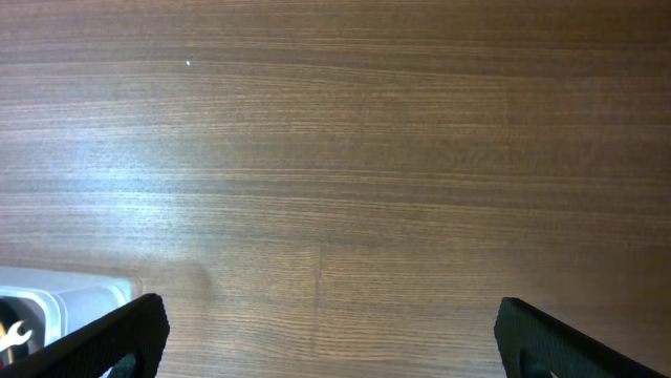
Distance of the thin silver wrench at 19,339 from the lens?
Approx. 0.314 m.

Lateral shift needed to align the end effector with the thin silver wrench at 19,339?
Left: 0.292 m.

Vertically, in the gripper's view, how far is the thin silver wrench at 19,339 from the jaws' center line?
Down: 0.187 m.

